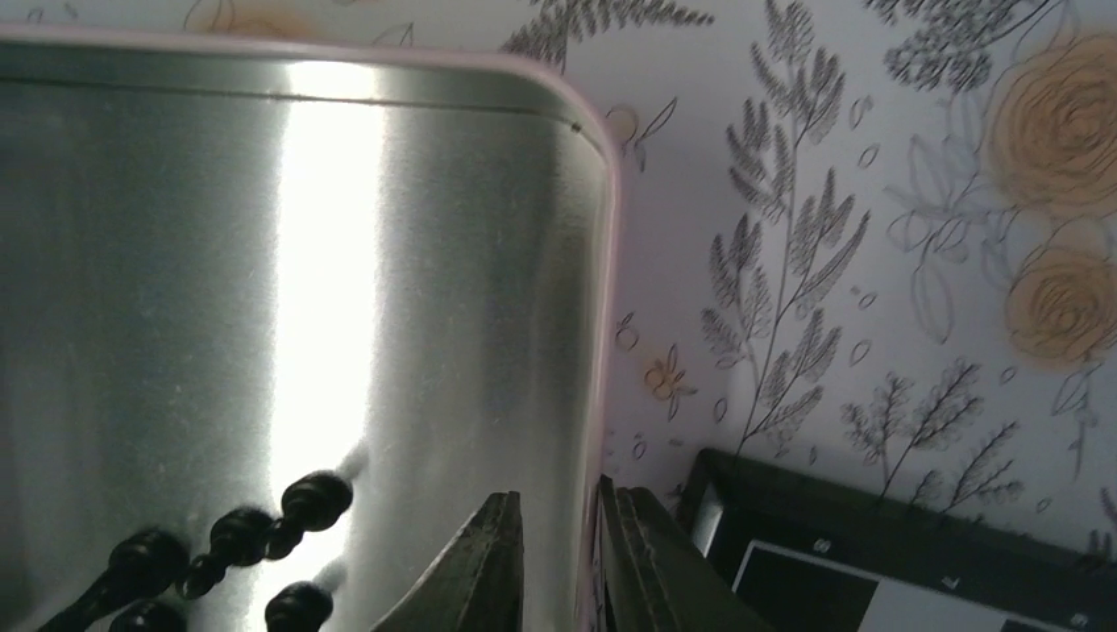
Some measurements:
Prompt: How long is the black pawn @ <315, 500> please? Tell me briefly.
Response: Roughly 2.6 cm.

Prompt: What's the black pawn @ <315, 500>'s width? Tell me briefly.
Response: Just about 1.3 cm.

